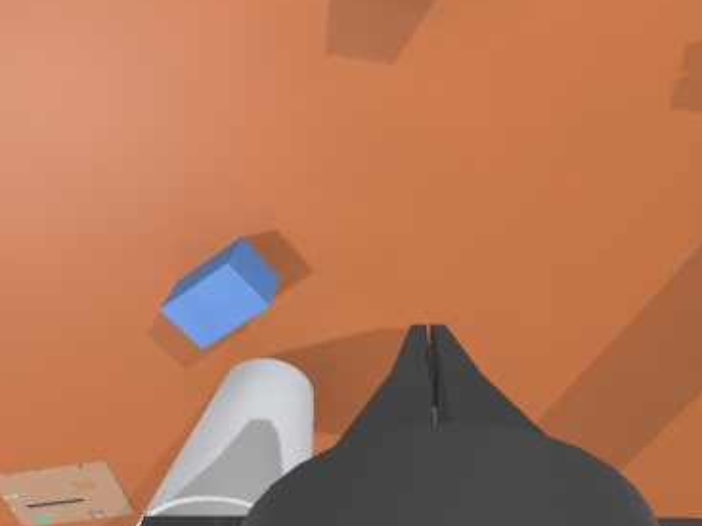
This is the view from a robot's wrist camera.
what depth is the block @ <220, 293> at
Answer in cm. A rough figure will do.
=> 31
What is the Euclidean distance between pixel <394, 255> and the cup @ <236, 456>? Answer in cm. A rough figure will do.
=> 13
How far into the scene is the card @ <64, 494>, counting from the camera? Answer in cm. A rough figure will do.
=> 44
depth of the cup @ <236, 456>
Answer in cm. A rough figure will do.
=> 29
